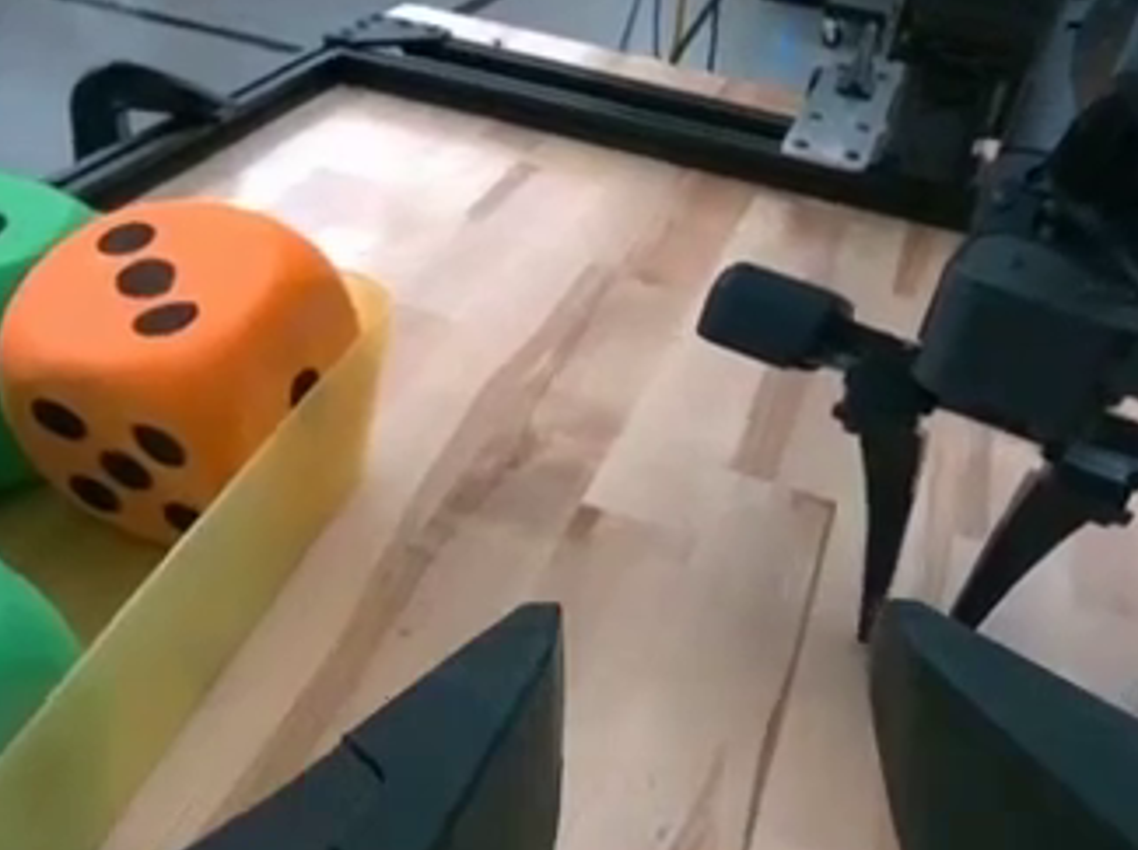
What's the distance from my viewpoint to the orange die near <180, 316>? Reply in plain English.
The z-distance from the camera to the orange die near <180, 316> is 12.4in.
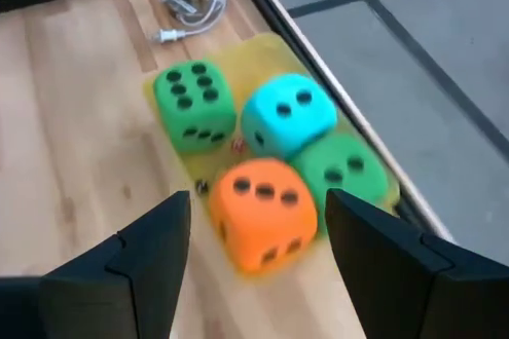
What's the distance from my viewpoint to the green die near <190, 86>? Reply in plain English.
The z-distance from the camera to the green die near <190, 86> is 14.2in.
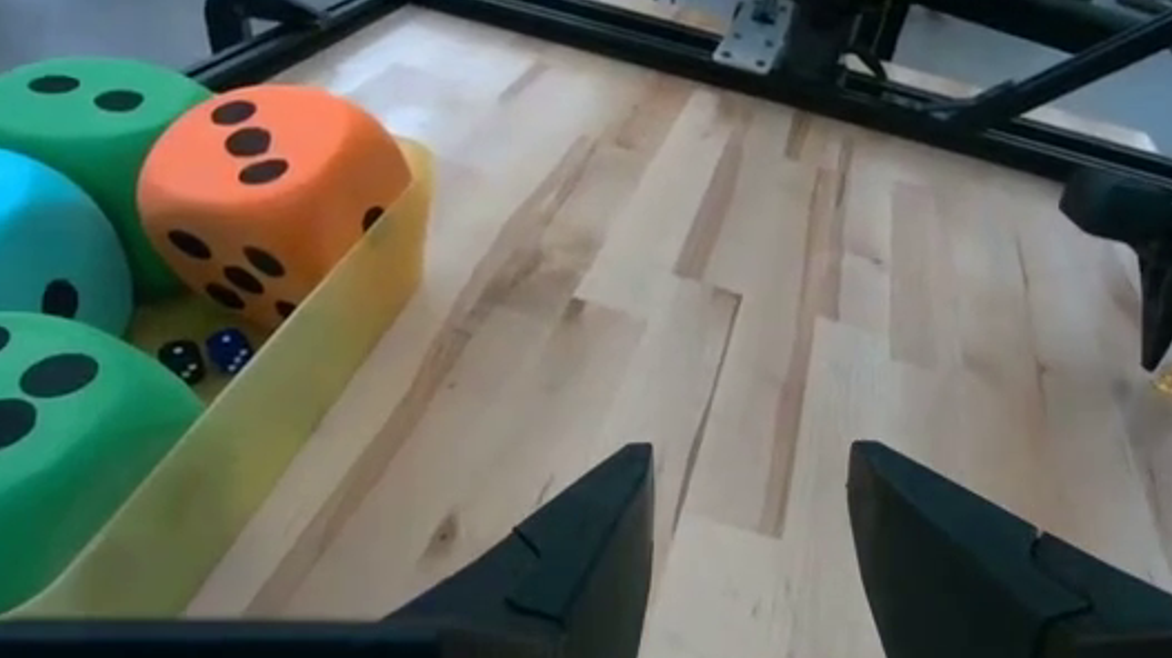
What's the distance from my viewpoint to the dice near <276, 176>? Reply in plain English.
The z-distance from the camera to the dice near <276, 176> is 10.9in.
